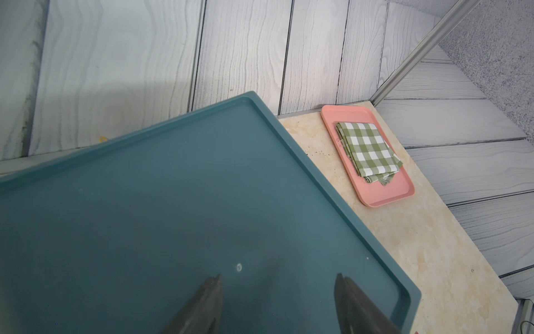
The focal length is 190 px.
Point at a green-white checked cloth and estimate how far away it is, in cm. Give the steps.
Position in the image: (377, 162)
Edge pixels: (347, 122), (389, 181)
Span in pixels = sqrt((389 - 347)**2 + (181 - 122)**2) = 72 px
Real span ~ 19.6 cm
Depth = focal length * real span / span in pixels = 190 * 19.6 / 72 = 51.7 cm
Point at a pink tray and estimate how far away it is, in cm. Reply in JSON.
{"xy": [375, 195], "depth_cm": 49.0}
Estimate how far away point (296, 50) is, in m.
0.369
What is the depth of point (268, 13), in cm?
28.8
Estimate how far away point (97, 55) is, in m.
0.226
